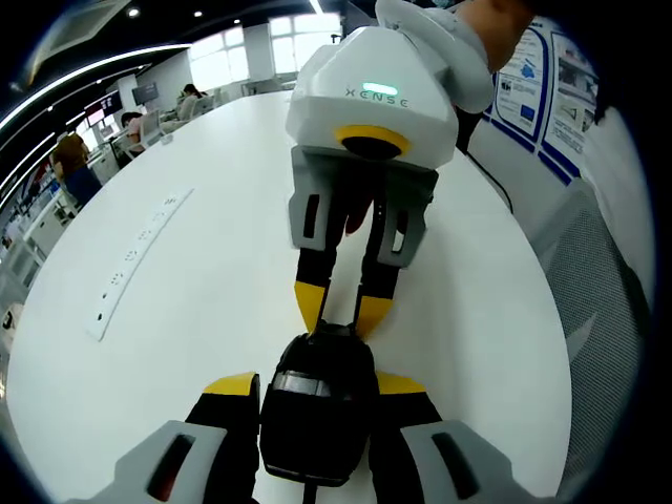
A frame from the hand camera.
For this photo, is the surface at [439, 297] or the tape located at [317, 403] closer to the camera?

the tape located at [317, 403]

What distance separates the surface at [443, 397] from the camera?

0.130m

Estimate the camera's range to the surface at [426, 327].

0.169m

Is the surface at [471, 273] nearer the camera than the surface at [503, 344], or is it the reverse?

the surface at [503, 344]

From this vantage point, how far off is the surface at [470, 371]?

0.139m

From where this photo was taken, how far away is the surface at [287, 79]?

3.415m

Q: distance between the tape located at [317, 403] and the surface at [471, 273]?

0.214m

